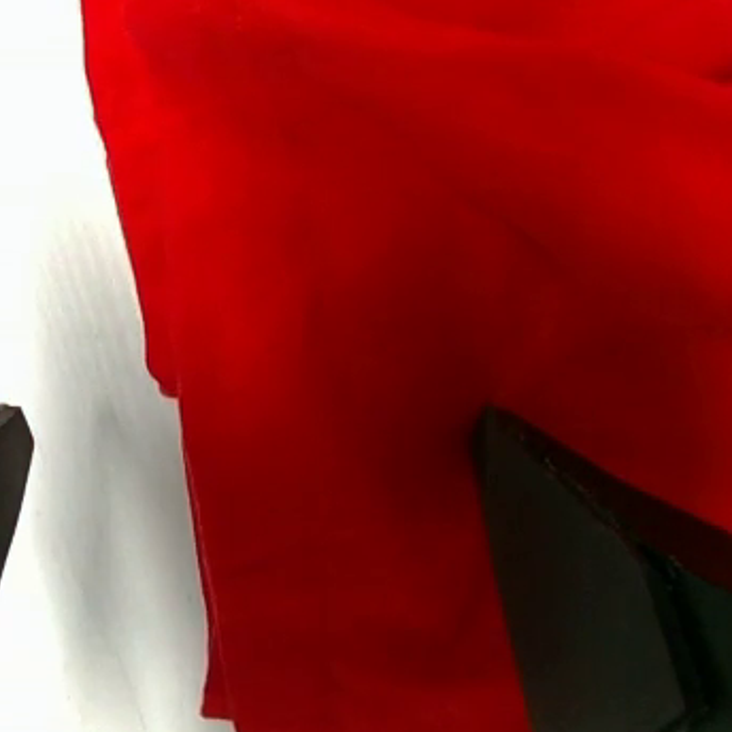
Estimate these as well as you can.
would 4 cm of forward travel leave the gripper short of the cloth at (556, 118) No.
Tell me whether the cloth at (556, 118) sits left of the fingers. No.
